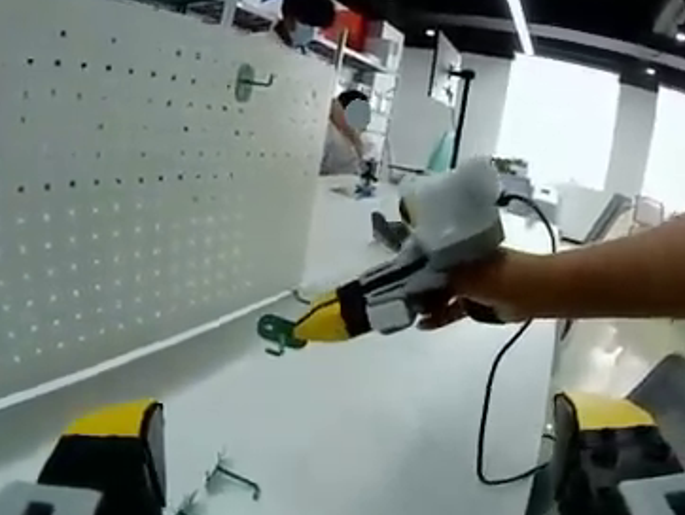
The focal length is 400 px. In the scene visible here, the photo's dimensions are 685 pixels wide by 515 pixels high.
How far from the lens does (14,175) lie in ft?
0.779

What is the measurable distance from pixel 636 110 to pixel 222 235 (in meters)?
5.933

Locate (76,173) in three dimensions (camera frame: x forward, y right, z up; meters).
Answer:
(0.290, -0.235, 0.067)

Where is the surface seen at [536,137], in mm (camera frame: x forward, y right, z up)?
(4937, 2714, 1630)

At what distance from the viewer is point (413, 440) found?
37.4 centimetres

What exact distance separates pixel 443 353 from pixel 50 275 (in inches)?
19.61

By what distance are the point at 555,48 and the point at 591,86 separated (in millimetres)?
743

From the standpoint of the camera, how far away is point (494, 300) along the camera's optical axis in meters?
0.299

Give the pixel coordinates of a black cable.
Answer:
(485, 406)

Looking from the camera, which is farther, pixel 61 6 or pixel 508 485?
pixel 508 485

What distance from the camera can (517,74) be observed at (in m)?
4.908

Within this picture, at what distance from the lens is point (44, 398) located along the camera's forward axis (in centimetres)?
29.9

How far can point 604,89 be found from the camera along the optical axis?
4341mm

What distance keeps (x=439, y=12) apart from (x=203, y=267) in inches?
215.62

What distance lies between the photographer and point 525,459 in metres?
0.351

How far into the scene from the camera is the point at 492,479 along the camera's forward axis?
32.3 cm

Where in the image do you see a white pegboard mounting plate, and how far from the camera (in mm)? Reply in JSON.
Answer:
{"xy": [38, 207], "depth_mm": 266}

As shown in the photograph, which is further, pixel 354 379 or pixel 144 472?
pixel 354 379

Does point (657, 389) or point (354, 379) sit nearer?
point (657, 389)
